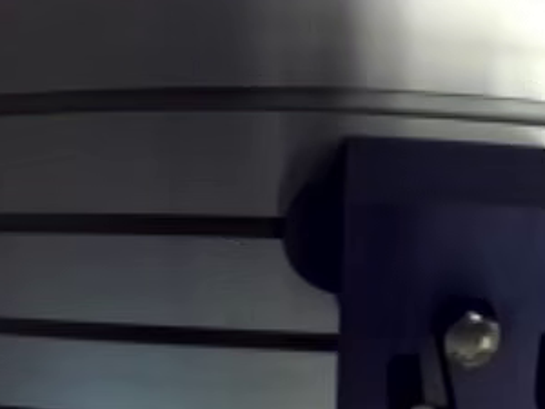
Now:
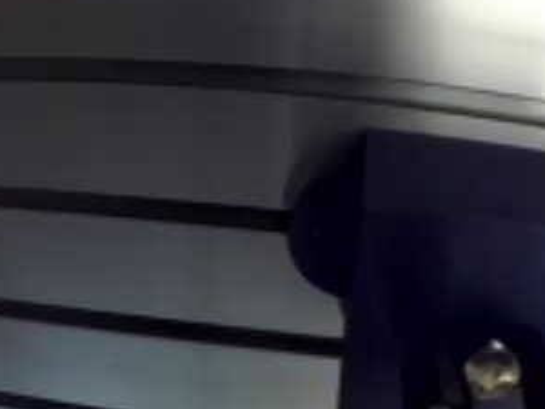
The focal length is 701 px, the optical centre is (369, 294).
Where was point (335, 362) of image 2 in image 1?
[332, 357]
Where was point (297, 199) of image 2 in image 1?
[289, 205]
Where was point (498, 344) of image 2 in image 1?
[475, 316]
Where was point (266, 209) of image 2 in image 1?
[261, 218]
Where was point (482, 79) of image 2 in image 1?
[448, 83]
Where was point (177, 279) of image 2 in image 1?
[182, 288]
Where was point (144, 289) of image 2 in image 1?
[153, 300]
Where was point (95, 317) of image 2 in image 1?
[109, 330]
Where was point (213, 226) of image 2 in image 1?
[213, 236]
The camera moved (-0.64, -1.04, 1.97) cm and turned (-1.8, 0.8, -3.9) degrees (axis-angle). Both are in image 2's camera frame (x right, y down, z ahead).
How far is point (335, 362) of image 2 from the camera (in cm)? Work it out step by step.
In image 1: (332, 357)
Lens distortion: small
Corrected for the turn = (332, 357) rotated by (1.8, -0.8, 3.9) degrees = (319, 332)
Shift in y = 332 - 362 = -30 px
Pixels from centre = 332 - 294 = 38 px
Depth = (focal length * move down - pixels from centre * move ahead) / shift = (701 * (-1.04) - 38 * 1.97) / (-30) = (-729.04 - 74.86) / (-30) = -803.9 / (-30) = 26.8 cm
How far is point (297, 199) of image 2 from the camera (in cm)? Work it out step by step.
In image 1: (289, 205)
Lens distortion: small
Corrected for the turn = (289, 205) rotated by (1.8, -0.8, 3.9) degrees = (286, 177)
Shift in y = 177 - 199 = -22 px
Pixels from centre = 177 - 294 = -117 px
Depth = (focal length * move down - pixels from centre * move ahead) / shift = (701 * (-1.04) - (-117) * 1.97) / (-22) = (-729.04 - (-230.49)) / (-22) = -498.55 / (-22) = 22.7 cm
